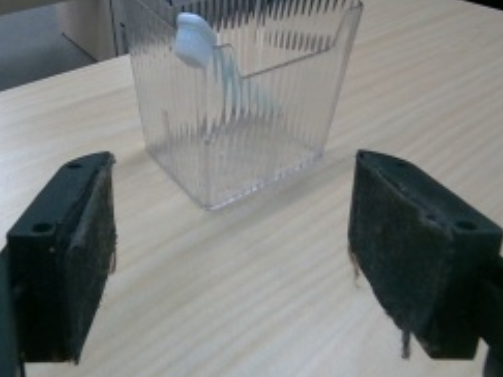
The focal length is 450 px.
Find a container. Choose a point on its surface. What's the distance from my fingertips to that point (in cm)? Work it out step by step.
Where the fingertips would meet: pixel (237, 181), depth ≈ 11.4 cm
Container: pixel (243, 27), depth ≈ 31.6 cm
Ahead = object depth - fingertip depth = 31.6 - 11.4 = 20.2 cm
Right of the fingertips ≈ 2.2 cm
Down from the fingertips ≈ -9.4 cm
Distance = √(ahead² + right² + down²) = √(20.2² + 2.2² + (-9.4)²) = 22.4 cm
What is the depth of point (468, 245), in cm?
6.8
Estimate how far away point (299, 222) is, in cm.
25.8
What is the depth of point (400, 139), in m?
0.324
